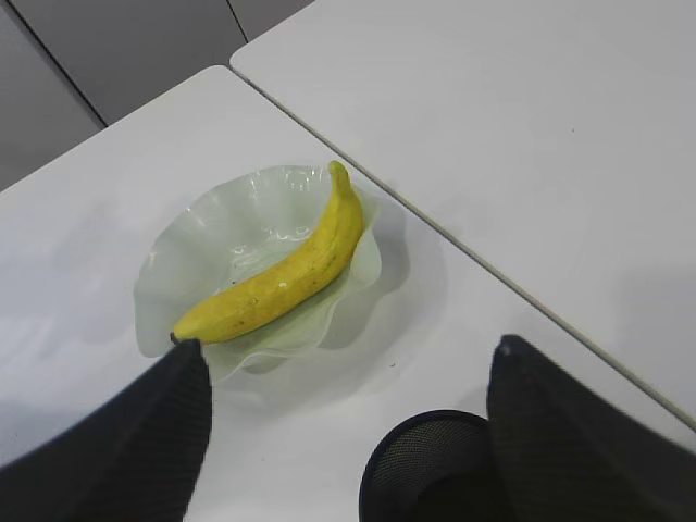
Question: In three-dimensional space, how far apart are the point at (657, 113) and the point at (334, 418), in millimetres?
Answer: It comes to 401 millimetres.

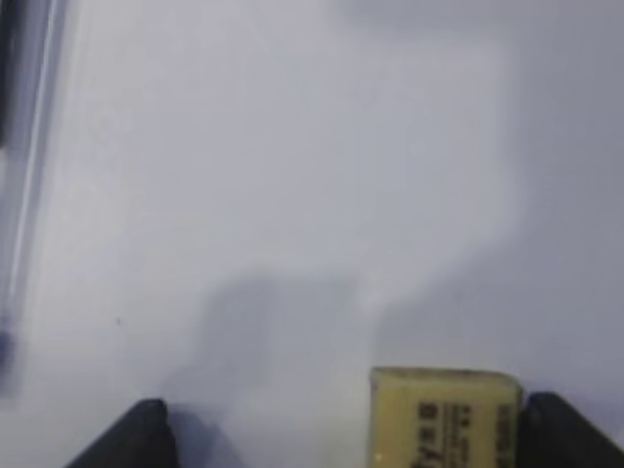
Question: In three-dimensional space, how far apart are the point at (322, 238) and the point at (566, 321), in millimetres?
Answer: It comes to 42 millimetres.

